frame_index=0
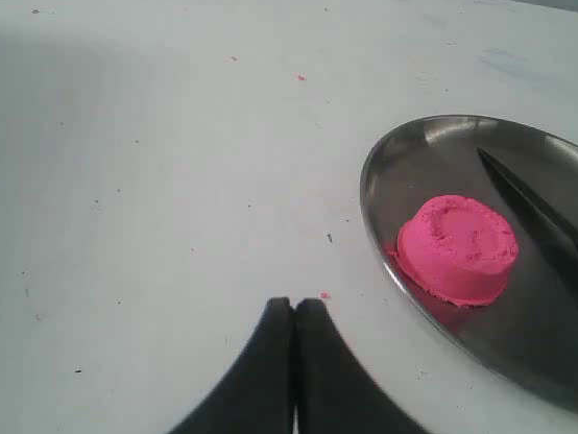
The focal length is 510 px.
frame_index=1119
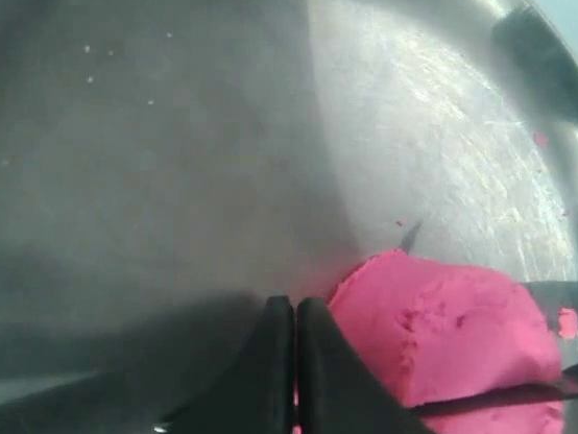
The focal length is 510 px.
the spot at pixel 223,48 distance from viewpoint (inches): 5
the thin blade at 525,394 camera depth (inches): 5
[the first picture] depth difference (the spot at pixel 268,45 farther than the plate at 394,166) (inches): 4
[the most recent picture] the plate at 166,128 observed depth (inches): 5
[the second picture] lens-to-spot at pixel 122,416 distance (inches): 4
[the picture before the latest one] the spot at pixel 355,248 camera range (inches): 13
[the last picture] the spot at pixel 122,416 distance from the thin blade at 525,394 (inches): 4
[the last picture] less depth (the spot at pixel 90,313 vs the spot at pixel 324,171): spot at pixel 90,313
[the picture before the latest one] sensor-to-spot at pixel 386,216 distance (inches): 14
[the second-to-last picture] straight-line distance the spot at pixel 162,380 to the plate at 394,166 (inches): 9
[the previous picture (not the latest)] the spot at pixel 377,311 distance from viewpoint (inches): 12
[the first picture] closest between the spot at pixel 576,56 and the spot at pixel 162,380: spot at pixel 162,380
